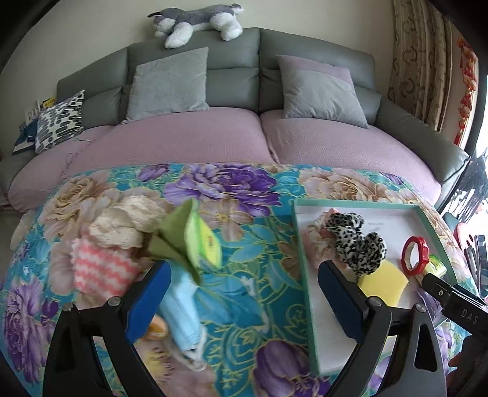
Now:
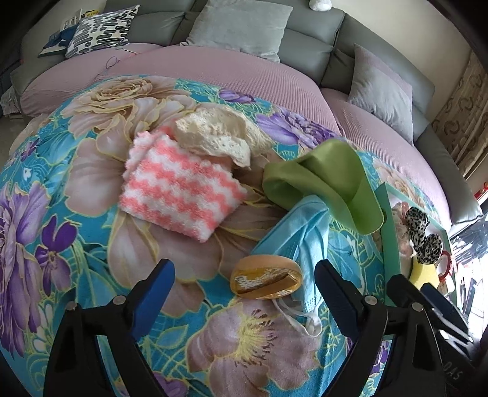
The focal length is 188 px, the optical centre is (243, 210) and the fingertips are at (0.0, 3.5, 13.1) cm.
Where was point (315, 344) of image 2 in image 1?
[208, 377]
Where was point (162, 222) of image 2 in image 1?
[94, 294]
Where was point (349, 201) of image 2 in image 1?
[187, 258]
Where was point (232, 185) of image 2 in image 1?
[124, 264]
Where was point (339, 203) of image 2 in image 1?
[183, 262]
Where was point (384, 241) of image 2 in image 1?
[300, 266]
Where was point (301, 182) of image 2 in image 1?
[158, 252]
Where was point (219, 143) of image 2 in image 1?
[105, 239]
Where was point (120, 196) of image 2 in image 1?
[73, 281]
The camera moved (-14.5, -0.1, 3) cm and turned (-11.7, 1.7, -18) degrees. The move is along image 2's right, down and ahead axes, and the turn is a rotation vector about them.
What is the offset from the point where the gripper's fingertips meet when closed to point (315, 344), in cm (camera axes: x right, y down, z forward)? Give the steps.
In image 1: (208, 377)
Lens distortion: too large to triangulate
Depth ≈ 12.5 cm
Right of the camera ≈ 6.3 cm
Down from the camera ≈ 11.8 cm
Offset = (right, down, depth) − fingertips = (6.3, 11.8, 12.5) − (0.0, 3.5, 13.1) = (6.3, 8.3, -0.6) cm
If I closed now, would that point be between the fingertips? no
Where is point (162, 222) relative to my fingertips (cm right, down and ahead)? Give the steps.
In image 1: (94, 294)
Lens distortion: too large to triangulate
Depth ≈ 13.7 cm
Right of the camera ≈ -6.3 cm
Down from the camera ≈ 1.0 cm
Offset = (right, down, depth) − fingertips = (-6.3, 1.0, 13.7) − (0.0, 3.5, 13.1) = (-6.3, -2.5, 0.6) cm
If I closed now, would that point be between the fingertips? no
